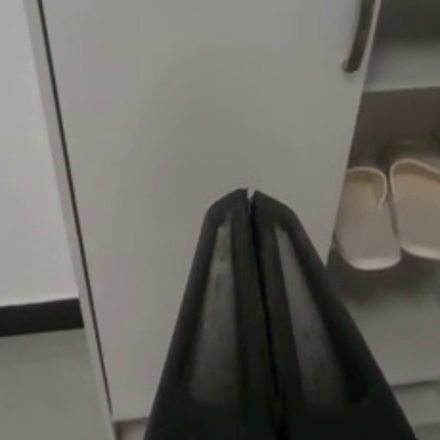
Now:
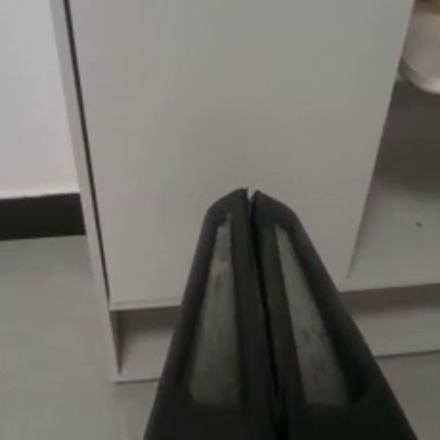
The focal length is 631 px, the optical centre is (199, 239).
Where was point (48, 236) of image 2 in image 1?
[52, 330]
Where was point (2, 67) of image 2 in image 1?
[17, 211]
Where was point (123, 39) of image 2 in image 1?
[123, 266]
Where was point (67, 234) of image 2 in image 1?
[68, 328]
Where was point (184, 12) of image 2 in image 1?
[167, 248]
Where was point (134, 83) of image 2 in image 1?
[132, 289]
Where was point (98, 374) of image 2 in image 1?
out of view
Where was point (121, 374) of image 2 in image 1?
out of view
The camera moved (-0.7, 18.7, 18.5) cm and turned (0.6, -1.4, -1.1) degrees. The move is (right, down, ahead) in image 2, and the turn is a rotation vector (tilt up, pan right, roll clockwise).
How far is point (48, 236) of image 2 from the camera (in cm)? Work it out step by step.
Same point in image 1: (52, 330)
Lens distortion: small
Without the rotation = (52, 330) rotated by (-0.6, 1.4, 1.1) degrees = (66, 334)
Parallax in y = 334 - 236 = 98 px
Pixels from centre = 334 - 239 = 95 px
Depth = (focal length · move down - pixels from centre · move ahead) / parallax = (631 · 18.7 - 95 · 18.5) / 98 = (11799.7 - 1757.5) / 98 = 10042.2 / 98 = 102.5 cm
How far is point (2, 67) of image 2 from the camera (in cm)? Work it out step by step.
Same point in image 1: (17, 211)
Lens distortion: small
Without the rotation = (17, 211) rotated by (-0.6, 1.4, 1.1) degrees = (34, 214)
Parallax in y = 214 - 67 = 147 px
Pixels from centre = 214 - 239 = -25 px
Depth = (focal length · move down - pixels from centre · move ahead) / parallax = (631 · 18.7 - (-25) · 18.5) / 147 = (11799.7 - (-462.5)) / 147 = 12262.2 / 147 = 83.4 cm
